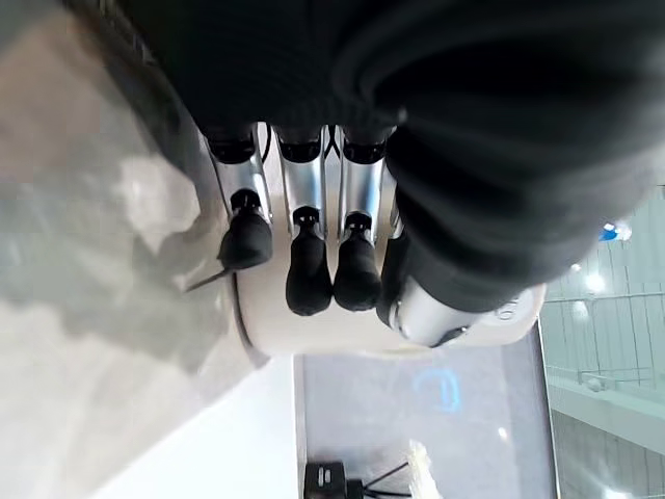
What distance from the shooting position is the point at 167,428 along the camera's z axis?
0.331ft

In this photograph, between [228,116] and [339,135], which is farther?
[339,135]

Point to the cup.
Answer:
(313, 332)

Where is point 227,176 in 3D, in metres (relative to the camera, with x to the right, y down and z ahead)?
(-0.040, -0.034, 0.119)

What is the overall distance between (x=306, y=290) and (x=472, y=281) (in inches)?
2.55

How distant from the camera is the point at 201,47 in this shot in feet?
0.199

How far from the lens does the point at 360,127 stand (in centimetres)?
7.9

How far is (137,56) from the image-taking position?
0.280 feet

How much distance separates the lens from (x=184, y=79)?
0.069 metres

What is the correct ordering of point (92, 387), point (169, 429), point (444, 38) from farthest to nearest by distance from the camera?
point (169, 429)
point (92, 387)
point (444, 38)

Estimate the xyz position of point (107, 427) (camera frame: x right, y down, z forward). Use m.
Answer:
(-0.053, 0.036, 0.076)

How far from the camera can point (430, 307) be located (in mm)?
92

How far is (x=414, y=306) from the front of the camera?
0.325ft

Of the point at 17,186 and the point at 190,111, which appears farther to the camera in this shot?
the point at 190,111

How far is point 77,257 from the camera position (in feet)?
0.218

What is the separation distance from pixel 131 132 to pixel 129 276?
0.119 ft

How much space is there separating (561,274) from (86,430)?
0.106m
